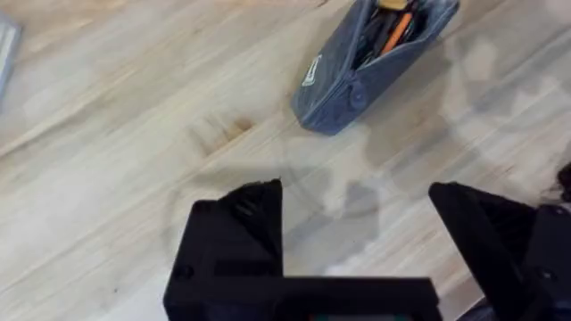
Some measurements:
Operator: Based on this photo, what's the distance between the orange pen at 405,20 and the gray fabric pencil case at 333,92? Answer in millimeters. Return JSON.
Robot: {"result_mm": 151}
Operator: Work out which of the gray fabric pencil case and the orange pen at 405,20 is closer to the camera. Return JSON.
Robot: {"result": "gray fabric pencil case"}
